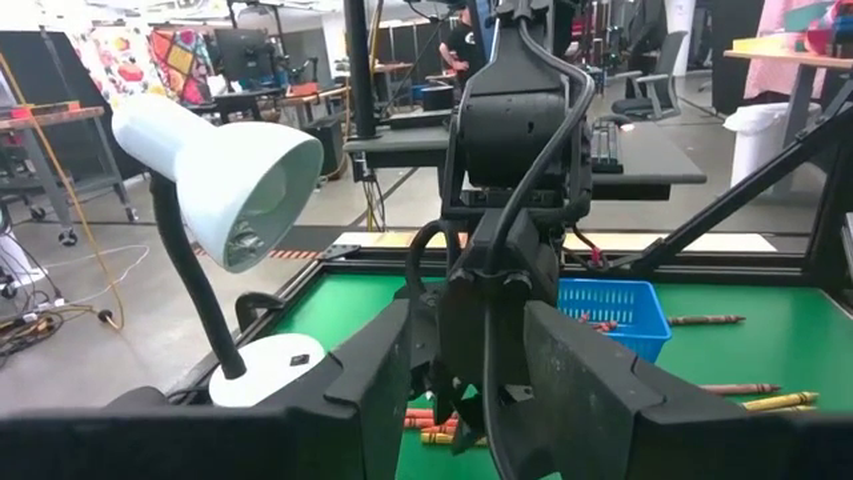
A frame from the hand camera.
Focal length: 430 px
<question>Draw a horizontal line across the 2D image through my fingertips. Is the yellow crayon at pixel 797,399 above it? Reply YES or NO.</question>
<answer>NO.</answer>
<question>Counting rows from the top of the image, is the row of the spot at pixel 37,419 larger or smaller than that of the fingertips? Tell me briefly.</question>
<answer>The row number is larger for the spot at pixel 37,419.</answer>
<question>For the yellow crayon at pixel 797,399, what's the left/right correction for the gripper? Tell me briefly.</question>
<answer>For the yellow crayon at pixel 797,399: 32.6 cm right.</answer>
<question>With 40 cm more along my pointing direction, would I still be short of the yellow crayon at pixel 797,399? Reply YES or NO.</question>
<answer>NO.</answer>
